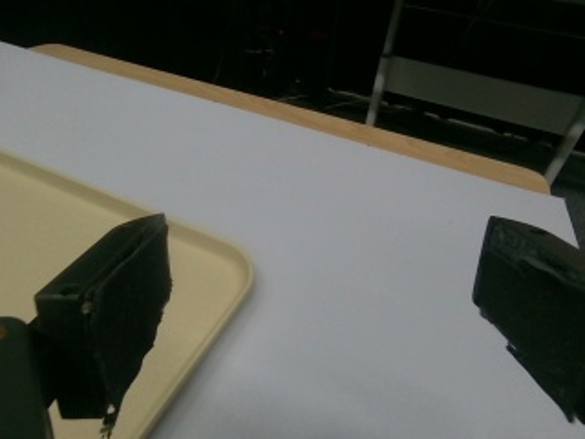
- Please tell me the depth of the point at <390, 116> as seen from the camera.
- Along the camera's viewing axis, the point at <390, 116> is 199.3cm out.
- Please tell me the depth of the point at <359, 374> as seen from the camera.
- Along the camera's viewing axis, the point at <359, 374> is 22.0cm out.
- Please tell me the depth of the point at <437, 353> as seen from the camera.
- Along the camera's viewing axis, the point at <437, 353> is 23.7cm out.
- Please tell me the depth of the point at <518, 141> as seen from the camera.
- Along the camera's viewing axis, the point at <518, 141> is 190.3cm out.
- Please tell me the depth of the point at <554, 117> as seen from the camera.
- Along the camera's viewing axis, the point at <554, 117> is 147.9cm out.
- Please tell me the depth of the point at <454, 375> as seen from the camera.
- Along the camera's viewing axis, the point at <454, 375> is 22.6cm out.
